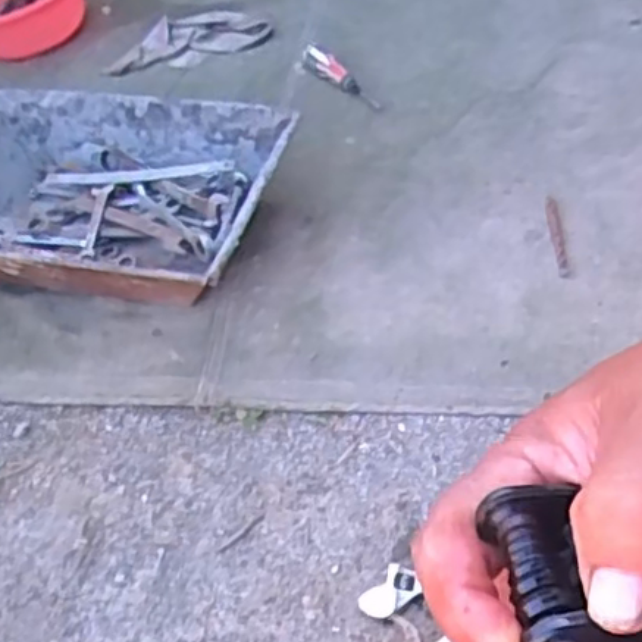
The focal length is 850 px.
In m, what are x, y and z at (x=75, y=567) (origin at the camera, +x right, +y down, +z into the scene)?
(-0.237, 0.239, 0.810)

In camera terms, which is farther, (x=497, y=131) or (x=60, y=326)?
(x=497, y=131)

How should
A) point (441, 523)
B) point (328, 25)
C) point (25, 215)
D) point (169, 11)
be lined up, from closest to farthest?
point (441, 523) → point (25, 215) → point (328, 25) → point (169, 11)

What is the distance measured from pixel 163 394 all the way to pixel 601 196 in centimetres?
56.6

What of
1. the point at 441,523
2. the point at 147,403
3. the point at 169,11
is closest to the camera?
the point at 441,523

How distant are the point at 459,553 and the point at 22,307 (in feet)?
2.95

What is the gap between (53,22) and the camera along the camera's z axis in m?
1.38

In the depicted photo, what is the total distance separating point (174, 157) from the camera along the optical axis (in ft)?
3.70

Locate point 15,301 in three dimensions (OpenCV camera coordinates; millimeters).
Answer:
(-363, -20, 1038)

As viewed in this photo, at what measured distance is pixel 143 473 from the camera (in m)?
0.88

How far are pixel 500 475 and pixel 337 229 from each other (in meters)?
0.84

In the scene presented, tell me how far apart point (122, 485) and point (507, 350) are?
0.44 m

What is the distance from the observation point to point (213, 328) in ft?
3.19

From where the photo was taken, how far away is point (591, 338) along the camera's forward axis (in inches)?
36.04

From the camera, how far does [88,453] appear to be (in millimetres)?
901

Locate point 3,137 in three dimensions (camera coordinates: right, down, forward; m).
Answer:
(-0.412, -0.235, 1.163)

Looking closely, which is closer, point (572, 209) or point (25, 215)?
point (572, 209)

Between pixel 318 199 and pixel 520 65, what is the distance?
1.371 feet

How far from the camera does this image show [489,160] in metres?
1.12

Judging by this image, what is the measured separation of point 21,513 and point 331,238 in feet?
1.56

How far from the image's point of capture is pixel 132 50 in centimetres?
138.0

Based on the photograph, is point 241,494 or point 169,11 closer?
point 241,494

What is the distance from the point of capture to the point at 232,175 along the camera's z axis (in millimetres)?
1097
